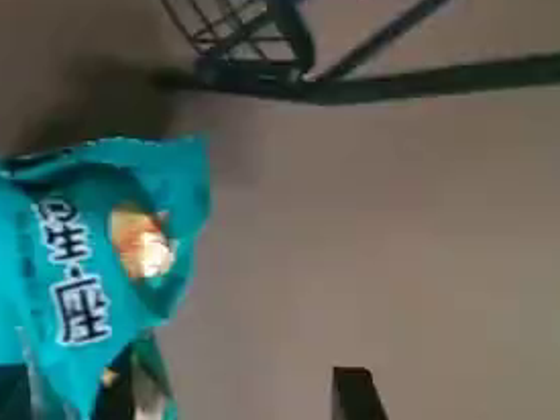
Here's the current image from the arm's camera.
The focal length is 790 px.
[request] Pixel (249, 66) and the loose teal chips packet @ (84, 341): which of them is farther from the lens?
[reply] The more distant is pixel (249, 66).
